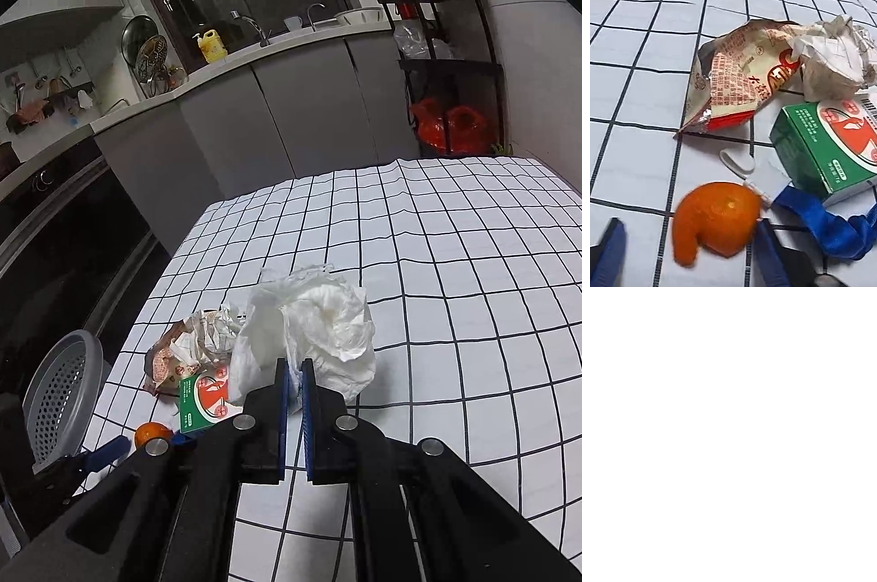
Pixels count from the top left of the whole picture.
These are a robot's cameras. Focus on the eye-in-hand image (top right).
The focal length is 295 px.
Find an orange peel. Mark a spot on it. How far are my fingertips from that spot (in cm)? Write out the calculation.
Where the fingertips would meet: at (690, 226), depth ≈ 13.1 cm
Orange peel: at (713, 224), depth ≈ 11.1 cm
Forward = object depth − fingertip depth = 11.1 − 13.1 = -2.0 cm
Right of the fingertips ≈ 0.9 cm
Down from the fingertips ≈ -0.6 cm
Straight-line distance = √(forward² + right² + down²) = √((-2.0)² + 0.9² + (-0.6)²) = 2.3 cm
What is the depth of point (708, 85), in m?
0.14
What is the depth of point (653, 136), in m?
0.15
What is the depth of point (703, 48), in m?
0.14
